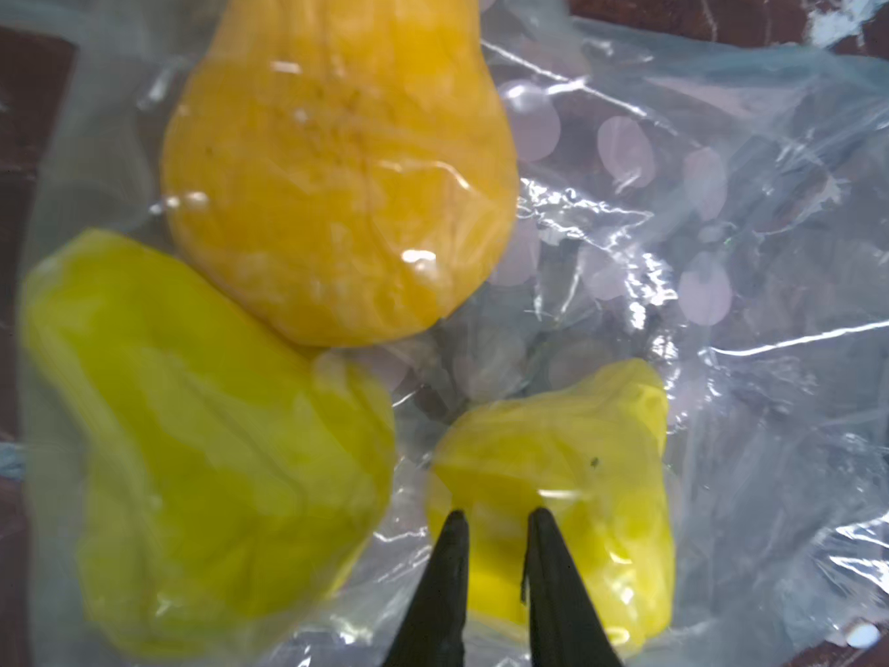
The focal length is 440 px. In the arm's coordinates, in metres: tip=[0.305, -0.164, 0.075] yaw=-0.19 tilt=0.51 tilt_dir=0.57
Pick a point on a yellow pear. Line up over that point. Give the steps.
Yellow pear: at (584, 464)
Spot straight below the gripper: (492, 515)
Error right in the image ≈ 0.023 m
Error up in the image ≈ 0.006 m
Image right, in the arm's axes = (cos(yaw), sin(yaw)) = (cos(-0.19), sin(-0.19)) = (0.982, -0.189)
Image up, in the arm's axes = (-sin(yaw), cos(yaw)) = (0.189, 0.982)
Move = error right · image right + error up · image up = 0.023 · (0.982, -0.189) + 0.006 · (0.189, 0.982) = (0.024, 0.002) m
Goal = tip + move = (0.305, -0.164) + (0.024, 0.002) = (0.329, -0.162) m
Length of the move = √(0.024² + 0.002²) = 0.024 m
Already lined up (within 0.02 m)? 0.024 ≥ 0.02, so no
